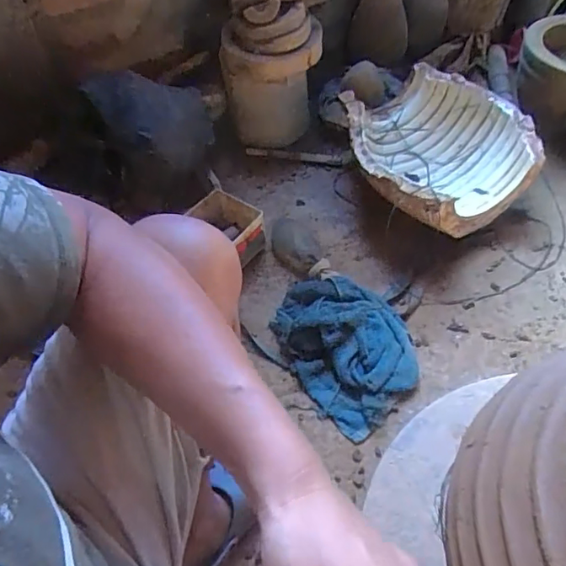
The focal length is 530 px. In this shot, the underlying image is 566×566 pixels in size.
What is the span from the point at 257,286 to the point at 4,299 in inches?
27.26

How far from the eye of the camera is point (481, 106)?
1010 millimetres

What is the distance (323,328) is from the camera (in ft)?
2.808

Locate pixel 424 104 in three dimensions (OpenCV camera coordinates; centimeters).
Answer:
(28.7, -36.2, 106.4)

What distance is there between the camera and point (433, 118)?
3.507 feet

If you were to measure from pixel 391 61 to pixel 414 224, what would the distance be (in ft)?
1.463

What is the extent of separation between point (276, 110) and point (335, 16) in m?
0.294

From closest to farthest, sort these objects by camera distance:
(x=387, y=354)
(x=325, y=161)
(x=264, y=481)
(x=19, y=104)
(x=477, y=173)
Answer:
(x=264, y=481) → (x=387, y=354) → (x=19, y=104) → (x=477, y=173) → (x=325, y=161)

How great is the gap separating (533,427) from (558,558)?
0.073 metres

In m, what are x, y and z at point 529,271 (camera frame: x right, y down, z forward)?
(0.450, -0.021, 0.960)

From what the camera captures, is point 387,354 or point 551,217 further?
point 551,217

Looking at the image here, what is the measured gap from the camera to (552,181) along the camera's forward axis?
1.021 metres

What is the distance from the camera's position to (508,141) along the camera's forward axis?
0.984 meters

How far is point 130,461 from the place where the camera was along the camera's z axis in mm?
446

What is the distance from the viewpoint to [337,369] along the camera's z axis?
84.9 centimetres

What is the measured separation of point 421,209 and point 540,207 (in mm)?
283

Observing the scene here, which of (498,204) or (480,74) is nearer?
(498,204)

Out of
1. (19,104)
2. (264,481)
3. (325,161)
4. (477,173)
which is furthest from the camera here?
(325,161)

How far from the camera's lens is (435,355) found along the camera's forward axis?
0.878m

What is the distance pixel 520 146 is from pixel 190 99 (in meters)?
0.623

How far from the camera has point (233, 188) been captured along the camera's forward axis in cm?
112.8

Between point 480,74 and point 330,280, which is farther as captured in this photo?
point 480,74

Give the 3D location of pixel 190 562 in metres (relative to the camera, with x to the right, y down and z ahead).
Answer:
(-0.114, 0.345, 0.649)
